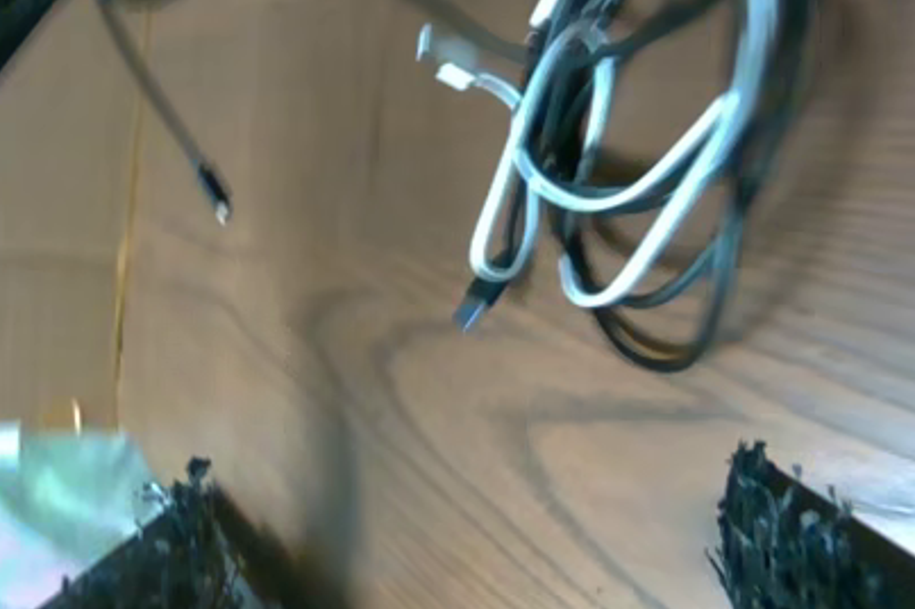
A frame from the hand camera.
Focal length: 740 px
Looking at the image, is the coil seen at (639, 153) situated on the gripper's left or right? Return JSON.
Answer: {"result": "right"}
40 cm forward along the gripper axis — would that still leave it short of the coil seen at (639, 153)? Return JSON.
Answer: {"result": false}
